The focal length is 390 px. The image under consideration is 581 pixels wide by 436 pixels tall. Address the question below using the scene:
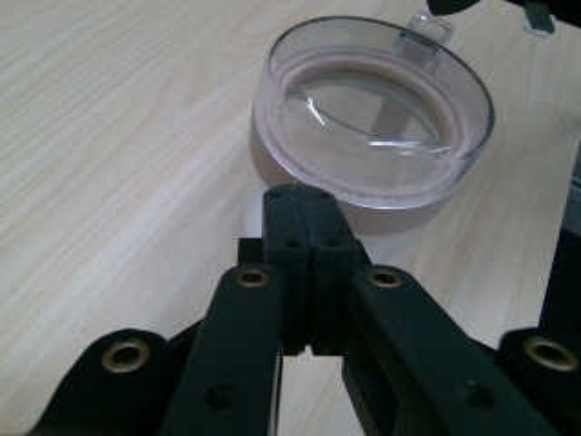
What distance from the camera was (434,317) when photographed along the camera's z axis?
65mm

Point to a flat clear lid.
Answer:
[374,100]

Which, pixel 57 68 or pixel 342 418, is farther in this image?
pixel 57 68

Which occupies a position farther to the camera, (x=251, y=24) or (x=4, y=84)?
(x=251, y=24)

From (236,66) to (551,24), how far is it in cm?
30.5

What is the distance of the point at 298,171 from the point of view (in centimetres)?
11.1

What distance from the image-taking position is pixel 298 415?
0.556ft

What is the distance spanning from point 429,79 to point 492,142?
15.8cm

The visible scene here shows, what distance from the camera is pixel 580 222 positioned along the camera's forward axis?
3.795ft

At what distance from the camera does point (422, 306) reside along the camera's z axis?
68mm

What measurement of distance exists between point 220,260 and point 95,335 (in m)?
0.068

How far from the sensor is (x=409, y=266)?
0.218 metres

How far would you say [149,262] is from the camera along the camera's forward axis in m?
0.197

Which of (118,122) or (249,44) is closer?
(118,122)

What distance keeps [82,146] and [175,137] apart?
0.056 metres

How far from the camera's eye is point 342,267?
8.2 cm

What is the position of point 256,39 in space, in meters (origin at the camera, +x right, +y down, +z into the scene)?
(-0.027, -0.143, 0.311)

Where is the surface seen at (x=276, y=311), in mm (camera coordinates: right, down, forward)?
(-2, 16, 66)
